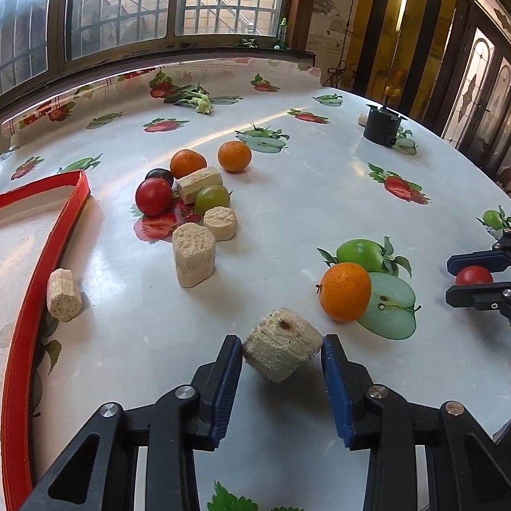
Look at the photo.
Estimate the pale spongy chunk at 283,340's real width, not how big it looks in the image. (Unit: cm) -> 3.2
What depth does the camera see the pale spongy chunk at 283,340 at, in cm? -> 11.1
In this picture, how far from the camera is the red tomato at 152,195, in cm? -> 18.8
